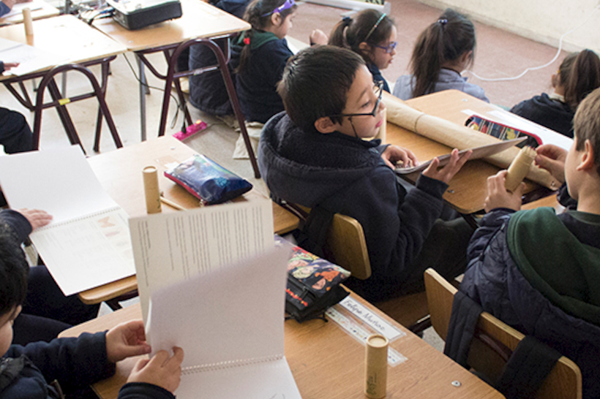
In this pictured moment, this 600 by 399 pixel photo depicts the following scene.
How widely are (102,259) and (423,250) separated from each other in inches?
35.0

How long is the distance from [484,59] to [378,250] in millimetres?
3427

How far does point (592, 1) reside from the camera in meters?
4.52

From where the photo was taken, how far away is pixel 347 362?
3.89 ft

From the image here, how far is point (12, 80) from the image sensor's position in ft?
8.41

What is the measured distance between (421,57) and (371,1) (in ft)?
9.27

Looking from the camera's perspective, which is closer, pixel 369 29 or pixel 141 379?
pixel 141 379

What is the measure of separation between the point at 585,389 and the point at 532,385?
0.13 m

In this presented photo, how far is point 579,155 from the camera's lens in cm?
125

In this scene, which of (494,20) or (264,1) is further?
(494,20)

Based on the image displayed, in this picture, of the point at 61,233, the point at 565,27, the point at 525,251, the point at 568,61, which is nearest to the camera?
the point at 525,251

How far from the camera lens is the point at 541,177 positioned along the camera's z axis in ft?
6.19

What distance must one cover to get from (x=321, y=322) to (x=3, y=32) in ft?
8.33

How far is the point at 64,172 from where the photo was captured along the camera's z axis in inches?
69.4

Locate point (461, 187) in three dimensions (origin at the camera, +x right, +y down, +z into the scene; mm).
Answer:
(464, -36, 1892)

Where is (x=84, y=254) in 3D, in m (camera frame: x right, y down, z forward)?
(-0.50, 0.13, 1.51)

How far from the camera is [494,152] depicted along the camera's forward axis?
197 centimetres

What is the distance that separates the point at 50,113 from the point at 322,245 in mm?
2868

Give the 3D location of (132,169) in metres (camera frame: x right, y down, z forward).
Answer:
(-0.49, -0.09, 1.89)

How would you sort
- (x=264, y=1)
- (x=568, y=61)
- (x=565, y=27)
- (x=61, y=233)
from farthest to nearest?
1. (x=565, y=27)
2. (x=264, y=1)
3. (x=568, y=61)
4. (x=61, y=233)

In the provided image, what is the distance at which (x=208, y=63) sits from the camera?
3321 mm

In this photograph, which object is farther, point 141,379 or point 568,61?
point 568,61

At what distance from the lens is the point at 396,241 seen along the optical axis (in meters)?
1.67
